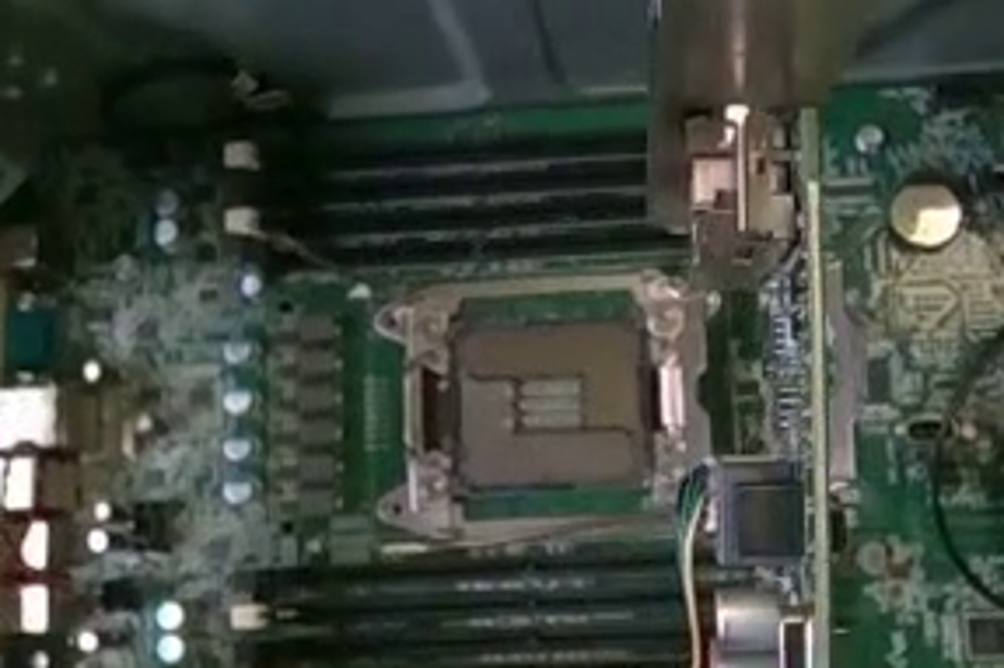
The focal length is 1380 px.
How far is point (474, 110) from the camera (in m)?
0.422
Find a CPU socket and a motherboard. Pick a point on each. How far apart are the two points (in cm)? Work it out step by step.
CPU socket: at (554, 417), depth: about 40.5 cm
Motherboard: at (400, 393), depth: about 41.1 cm
Offset in the image plane: about 4.7 cm
Depth offset = 41.1 - 40.5 = 0.6 cm
Distance = sqrt(offset in the image plane^2 + depth offset^2) = sqrt(4.7^2 + 0.6^2) = 4.7 cm
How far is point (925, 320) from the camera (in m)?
0.402
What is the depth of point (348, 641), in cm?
39.6
